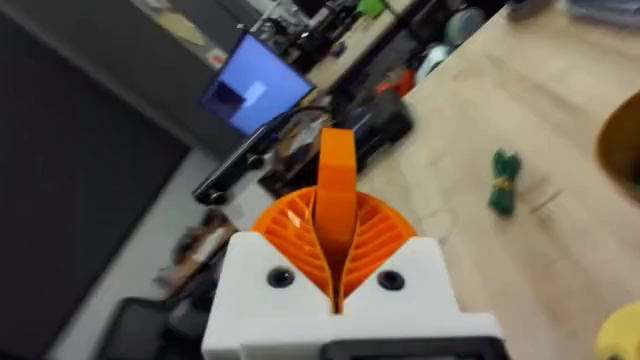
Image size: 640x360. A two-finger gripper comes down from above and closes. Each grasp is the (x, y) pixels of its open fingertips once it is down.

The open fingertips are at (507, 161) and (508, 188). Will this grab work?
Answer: No

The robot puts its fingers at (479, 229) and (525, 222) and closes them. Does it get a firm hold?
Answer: No

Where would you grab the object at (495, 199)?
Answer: [[488, 191], [529, 171]]

